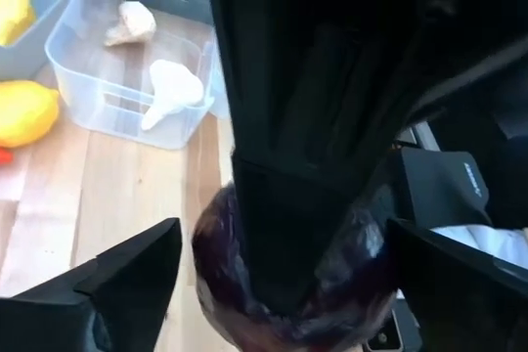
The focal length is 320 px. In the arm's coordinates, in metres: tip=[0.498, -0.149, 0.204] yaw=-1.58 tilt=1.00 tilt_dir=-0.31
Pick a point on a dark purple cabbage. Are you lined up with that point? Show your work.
Dark purple cabbage: pixel (343, 314)
Going straight down, the gripper lands at: (168, 324)
Gap right in the image ≈ 0.011 m
Gap up in the image ≈ -0.027 m (measured parallel to the ground, though from here the point appears above the landing spot)
Image right, in the arm's axes = (cos(yaw), sin(yaw)) = (cos(-1.58), sin(-1.58)) = (-0.009, -1.000)
Image up, in the arm's axes = (-sin(yaw), cos(yaw)) = (1.000, -0.009)
Move = gap right × image right + gap up × image up = 0.011 × (-0.009, -1.000) + (-0.027) × (1.000, -0.009) = (-0.027, -0.011) m
Goal = tip + move = (0.498, -0.149) + (-0.027, -0.011) = (0.471, -0.160) m
Distance to move = √((-0.027)² + (-0.011)²) = 0.029 m
Lined up (within 0.02 m)? 0.029 ≥ 0.02, so no
